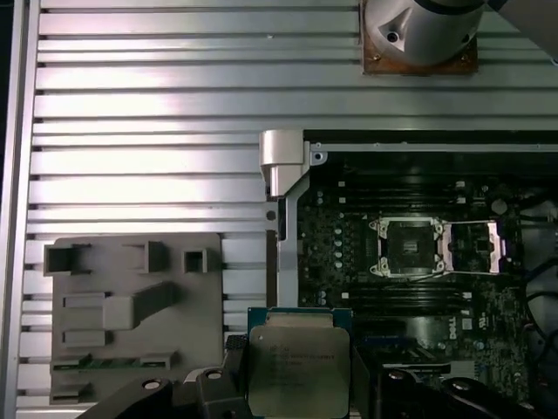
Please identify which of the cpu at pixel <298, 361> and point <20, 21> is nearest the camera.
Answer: the cpu at pixel <298, 361>
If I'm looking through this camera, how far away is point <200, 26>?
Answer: 48.4 cm
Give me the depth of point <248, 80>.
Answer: 47.5 cm
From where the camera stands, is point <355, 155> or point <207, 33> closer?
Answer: point <355, 155>
